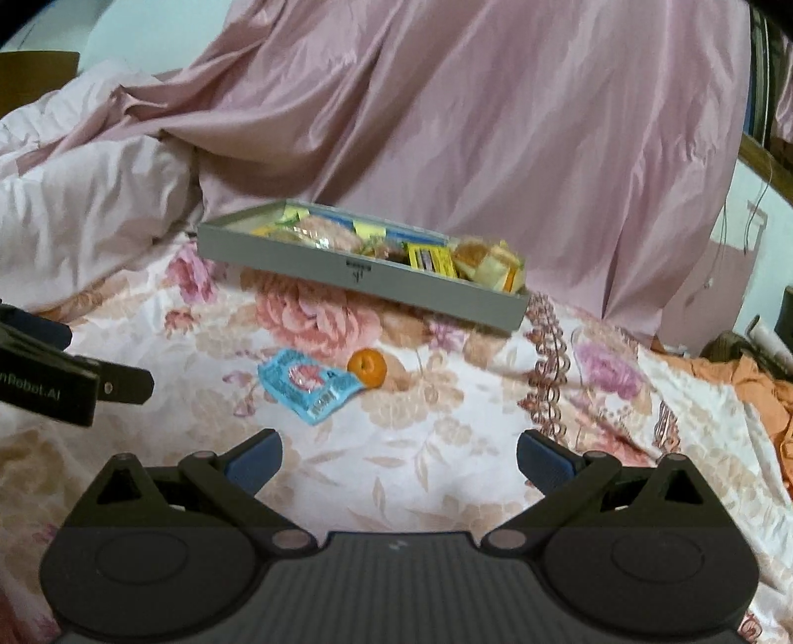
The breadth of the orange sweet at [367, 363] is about 35mm.
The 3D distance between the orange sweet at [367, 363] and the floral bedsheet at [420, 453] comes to 92mm.
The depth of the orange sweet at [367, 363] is 318mm.
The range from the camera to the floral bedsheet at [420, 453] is 272mm.
